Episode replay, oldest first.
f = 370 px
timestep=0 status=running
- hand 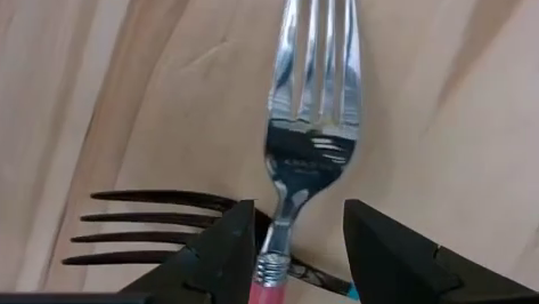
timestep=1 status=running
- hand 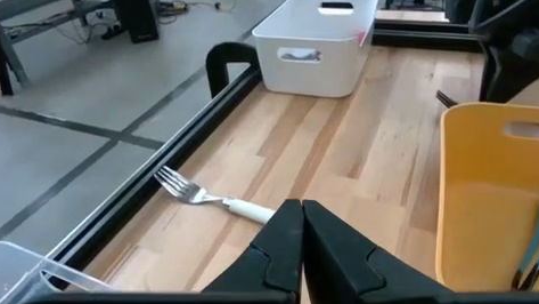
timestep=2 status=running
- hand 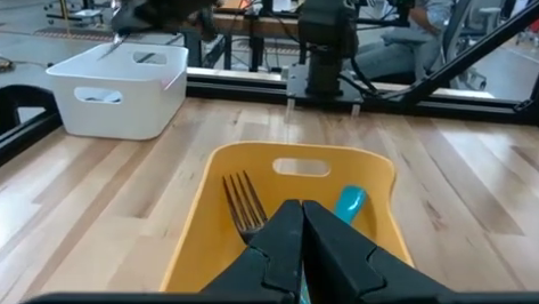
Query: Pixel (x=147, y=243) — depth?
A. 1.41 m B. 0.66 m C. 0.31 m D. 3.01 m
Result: C
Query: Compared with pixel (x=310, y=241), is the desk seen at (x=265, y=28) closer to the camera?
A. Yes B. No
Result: B
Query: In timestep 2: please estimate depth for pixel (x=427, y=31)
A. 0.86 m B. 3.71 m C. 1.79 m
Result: C
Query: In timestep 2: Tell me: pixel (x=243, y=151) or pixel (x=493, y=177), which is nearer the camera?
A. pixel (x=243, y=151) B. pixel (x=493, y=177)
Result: A
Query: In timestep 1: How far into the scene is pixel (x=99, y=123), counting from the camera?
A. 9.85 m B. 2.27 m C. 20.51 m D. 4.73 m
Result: B
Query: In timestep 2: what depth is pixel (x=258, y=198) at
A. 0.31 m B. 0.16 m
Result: A
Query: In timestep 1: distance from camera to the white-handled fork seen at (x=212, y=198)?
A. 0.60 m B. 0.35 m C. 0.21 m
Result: B
